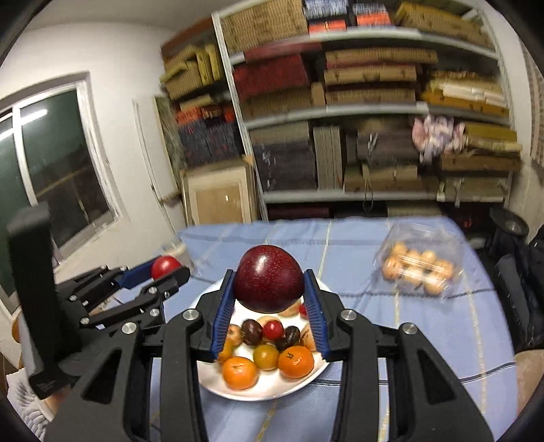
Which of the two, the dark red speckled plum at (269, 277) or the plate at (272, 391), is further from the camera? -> plate
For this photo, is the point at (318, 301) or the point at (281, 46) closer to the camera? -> point at (318, 301)
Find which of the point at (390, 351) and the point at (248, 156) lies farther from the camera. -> point at (248, 156)
